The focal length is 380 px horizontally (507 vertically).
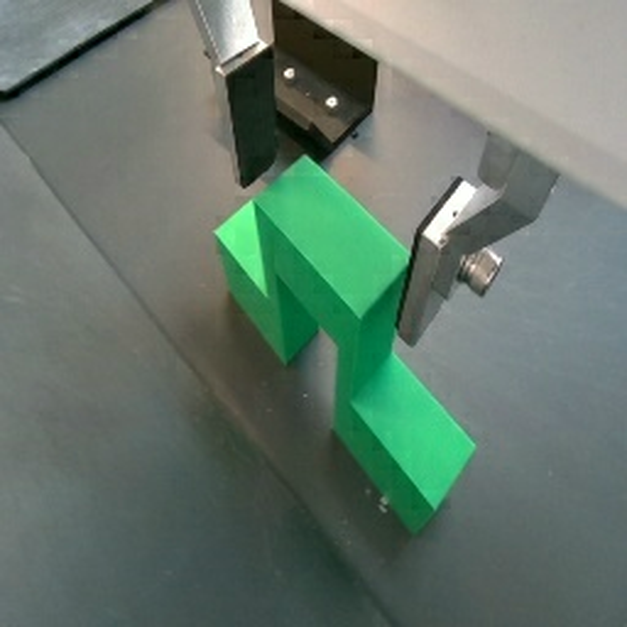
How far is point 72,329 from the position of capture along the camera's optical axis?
0.199 metres

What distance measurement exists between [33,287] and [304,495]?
0.170 metres

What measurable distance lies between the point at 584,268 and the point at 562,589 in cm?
16.2

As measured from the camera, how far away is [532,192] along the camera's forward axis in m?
0.083

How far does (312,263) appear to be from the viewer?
143mm

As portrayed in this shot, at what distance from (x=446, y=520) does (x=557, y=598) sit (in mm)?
55

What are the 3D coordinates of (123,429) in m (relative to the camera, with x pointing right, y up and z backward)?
(-0.082, -0.039, -0.171)

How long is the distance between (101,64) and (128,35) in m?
0.044

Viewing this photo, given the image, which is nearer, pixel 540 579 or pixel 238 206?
pixel 540 579

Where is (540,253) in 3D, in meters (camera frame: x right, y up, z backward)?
(0.166, 0.032, -0.269)

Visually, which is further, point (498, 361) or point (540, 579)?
point (498, 361)

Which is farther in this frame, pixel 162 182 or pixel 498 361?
pixel 162 182

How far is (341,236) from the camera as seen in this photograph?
0.149 m

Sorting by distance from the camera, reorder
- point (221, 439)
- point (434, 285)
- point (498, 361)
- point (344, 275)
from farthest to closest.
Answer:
1. point (498, 361)
2. point (221, 439)
3. point (344, 275)
4. point (434, 285)

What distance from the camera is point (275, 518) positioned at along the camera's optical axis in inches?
7.03

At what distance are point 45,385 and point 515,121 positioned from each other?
18.8 centimetres

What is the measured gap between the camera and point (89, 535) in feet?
0.436

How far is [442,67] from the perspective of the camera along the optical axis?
0.070m

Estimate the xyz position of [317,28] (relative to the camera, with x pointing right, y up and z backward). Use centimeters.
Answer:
(0.9, 18.5, -32.9)

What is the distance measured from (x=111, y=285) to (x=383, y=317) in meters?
0.185

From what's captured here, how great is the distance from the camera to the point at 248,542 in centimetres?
16.3

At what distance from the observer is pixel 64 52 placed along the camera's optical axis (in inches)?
15.06

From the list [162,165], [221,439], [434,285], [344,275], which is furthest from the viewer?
[162,165]
